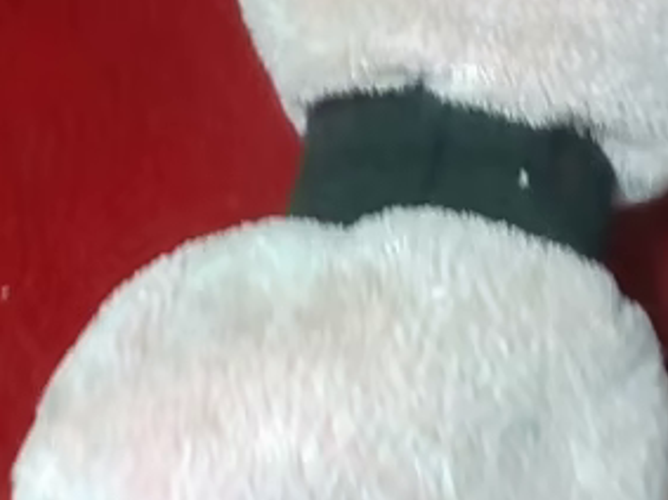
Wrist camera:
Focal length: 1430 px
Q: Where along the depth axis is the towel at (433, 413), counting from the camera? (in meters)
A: approx. 0.189 m
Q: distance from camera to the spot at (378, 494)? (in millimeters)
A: approx. 185 mm
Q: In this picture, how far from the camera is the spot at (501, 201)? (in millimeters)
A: approx. 216 mm
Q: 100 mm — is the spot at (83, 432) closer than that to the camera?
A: no
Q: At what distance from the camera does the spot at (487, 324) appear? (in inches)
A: approx. 7.8 in
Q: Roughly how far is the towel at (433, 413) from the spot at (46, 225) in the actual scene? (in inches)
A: approx. 5.9 in
